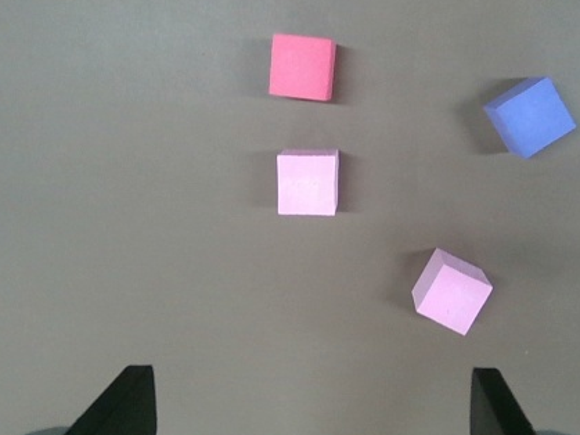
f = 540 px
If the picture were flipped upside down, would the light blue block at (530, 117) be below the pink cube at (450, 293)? yes
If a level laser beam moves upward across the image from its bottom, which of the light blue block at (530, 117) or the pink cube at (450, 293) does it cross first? the pink cube
